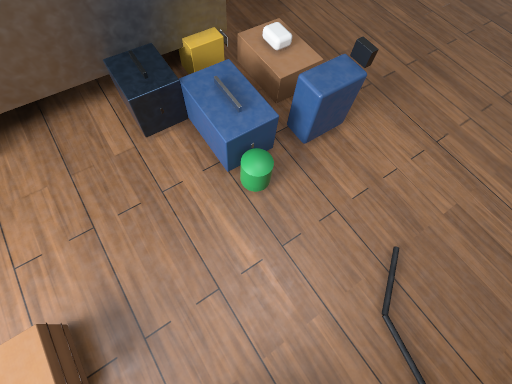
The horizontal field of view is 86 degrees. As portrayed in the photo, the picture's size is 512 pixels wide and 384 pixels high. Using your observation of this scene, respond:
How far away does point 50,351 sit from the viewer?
41.42 inches

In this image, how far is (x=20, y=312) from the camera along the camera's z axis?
4.163 feet

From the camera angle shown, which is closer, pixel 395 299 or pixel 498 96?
pixel 395 299

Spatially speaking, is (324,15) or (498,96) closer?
(498,96)

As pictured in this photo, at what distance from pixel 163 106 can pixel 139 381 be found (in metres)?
1.376

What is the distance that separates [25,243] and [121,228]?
0.466 m

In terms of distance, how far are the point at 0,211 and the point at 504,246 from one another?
2766 mm

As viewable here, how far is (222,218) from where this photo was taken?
1.529 m

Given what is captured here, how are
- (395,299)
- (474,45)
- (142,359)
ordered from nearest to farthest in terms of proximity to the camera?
(142,359) → (395,299) → (474,45)

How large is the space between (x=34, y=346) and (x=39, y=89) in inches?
50.00

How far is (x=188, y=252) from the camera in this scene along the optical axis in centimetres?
143.6

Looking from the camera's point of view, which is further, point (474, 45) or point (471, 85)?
point (474, 45)

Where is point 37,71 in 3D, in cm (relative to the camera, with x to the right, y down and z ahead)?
(-112.5, -62.0, 142.4)

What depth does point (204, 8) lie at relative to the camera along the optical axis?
5.496ft

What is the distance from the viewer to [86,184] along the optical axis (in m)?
1.568

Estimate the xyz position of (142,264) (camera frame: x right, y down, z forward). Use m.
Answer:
(-0.572, 0.365, 1.395)

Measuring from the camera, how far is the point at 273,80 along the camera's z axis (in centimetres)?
180.1

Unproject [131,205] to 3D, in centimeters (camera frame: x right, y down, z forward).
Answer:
(-68.8, 7.5, 153.0)

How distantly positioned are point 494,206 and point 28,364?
2.421m

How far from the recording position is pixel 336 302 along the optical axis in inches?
54.03

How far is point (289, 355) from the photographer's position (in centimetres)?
125.9

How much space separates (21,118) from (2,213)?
0.650 metres

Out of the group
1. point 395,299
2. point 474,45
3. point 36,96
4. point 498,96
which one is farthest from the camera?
point 474,45
